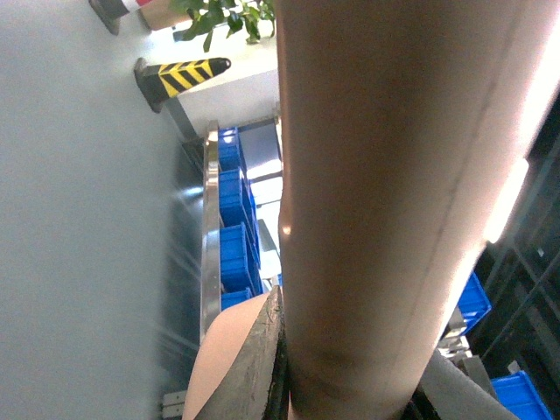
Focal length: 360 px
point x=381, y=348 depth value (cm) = 6.0
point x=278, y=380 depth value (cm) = 6.7
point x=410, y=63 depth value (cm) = 4.0
